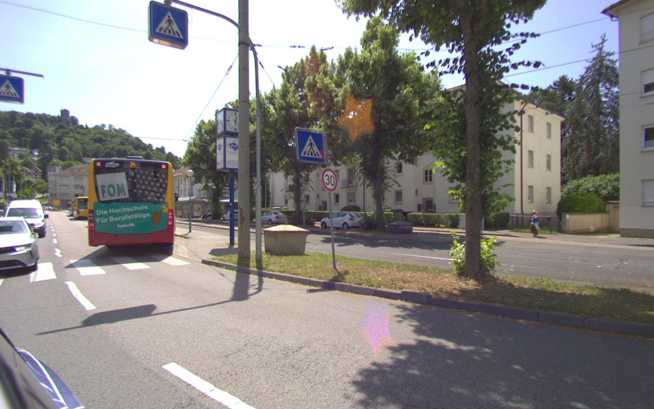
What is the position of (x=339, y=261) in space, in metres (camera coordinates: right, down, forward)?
(0.34, 1.54, 9.79)

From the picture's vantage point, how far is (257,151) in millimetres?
9292

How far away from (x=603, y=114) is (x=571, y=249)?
3210 centimetres

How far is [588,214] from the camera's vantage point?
2575cm

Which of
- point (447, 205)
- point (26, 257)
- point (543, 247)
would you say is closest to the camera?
point (26, 257)

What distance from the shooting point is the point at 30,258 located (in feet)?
30.0

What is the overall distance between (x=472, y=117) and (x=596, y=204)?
28.1m

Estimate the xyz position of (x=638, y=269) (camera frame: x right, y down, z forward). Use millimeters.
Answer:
(8692, 1768, 9775)

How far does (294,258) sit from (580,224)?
2384 centimetres

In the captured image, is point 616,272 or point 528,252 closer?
point 616,272

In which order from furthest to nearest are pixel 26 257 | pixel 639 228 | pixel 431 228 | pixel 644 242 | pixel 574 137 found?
1. pixel 574 137
2. pixel 431 228
3. pixel 639 228
4. pixel 644 242
5. pixel 26 257

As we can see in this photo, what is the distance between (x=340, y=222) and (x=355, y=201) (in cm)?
1583

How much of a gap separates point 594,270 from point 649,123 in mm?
15543

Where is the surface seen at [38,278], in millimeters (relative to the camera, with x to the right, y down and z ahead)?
(-6785, 1685, 8169)

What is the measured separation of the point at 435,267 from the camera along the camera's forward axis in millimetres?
10098

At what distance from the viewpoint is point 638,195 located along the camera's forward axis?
1990cm

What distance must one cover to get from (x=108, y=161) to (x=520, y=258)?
13.9 meters

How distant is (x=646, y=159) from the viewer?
19.5 meters

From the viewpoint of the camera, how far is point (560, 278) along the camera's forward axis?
861cm

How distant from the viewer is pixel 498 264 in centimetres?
678

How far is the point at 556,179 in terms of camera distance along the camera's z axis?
109ft

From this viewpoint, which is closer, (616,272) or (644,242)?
(616,272)

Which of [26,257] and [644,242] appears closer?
[26,257]
